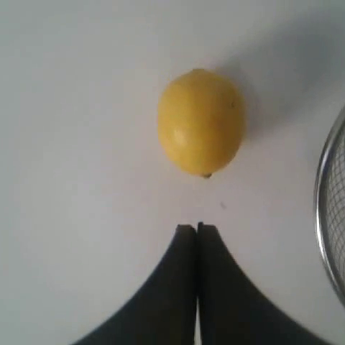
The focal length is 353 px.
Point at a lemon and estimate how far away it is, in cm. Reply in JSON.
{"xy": [201, 122], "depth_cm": 20.6}
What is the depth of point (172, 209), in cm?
26.3
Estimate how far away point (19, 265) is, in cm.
26.4
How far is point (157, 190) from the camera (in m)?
0.263
